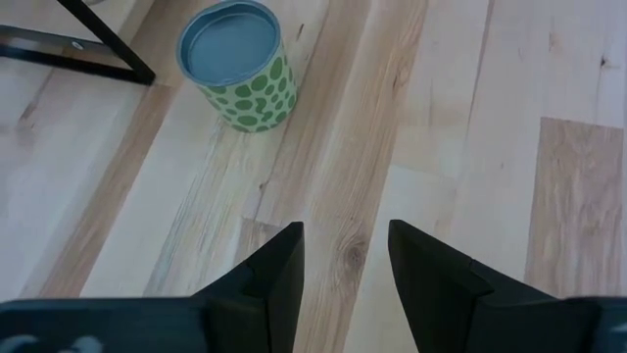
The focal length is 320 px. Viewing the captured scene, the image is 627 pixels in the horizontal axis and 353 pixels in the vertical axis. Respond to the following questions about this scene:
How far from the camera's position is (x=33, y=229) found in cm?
23.2

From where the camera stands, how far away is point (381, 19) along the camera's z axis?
9.84 inches

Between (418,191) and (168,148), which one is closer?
(418,191)

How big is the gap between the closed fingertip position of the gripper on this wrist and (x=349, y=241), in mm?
91

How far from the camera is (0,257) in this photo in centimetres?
22.8

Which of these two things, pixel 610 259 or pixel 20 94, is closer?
pixel 610 259

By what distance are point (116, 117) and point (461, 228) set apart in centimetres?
27.0

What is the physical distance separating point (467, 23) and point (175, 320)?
0.276 meters

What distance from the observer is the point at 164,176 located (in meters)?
0.231

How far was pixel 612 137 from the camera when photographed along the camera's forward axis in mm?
196

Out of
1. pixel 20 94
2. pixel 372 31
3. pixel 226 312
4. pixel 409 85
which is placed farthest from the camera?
pixel 20 94

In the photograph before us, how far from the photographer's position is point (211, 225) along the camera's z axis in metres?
0.214

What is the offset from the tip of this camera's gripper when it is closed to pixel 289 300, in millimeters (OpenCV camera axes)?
(-17, 11, -32)

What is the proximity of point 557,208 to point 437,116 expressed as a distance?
91 mm

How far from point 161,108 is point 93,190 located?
0.080 metres

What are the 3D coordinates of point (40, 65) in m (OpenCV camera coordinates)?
(-0.251, -0.104, 0.286)

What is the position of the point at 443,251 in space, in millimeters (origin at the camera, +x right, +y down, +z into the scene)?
(32, 18, 80)

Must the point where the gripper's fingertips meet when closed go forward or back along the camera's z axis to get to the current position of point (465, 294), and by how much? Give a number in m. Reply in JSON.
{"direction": "back", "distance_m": 0.049}

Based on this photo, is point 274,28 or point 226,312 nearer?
point 226,312

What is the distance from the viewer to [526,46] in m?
0.225

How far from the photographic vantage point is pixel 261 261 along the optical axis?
7.5 cm

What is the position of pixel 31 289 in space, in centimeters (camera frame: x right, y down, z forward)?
(-19.6, 7.6, 21.7)

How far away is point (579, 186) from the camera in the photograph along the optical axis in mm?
190

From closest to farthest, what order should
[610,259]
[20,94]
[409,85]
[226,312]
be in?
[226,312] < [610,259] < [409,85] < [20,94]

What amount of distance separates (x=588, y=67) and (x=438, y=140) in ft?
0.378

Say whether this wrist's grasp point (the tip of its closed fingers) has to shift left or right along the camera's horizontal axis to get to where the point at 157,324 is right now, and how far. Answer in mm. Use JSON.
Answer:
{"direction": "left", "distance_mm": 28}

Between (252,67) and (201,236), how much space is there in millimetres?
115
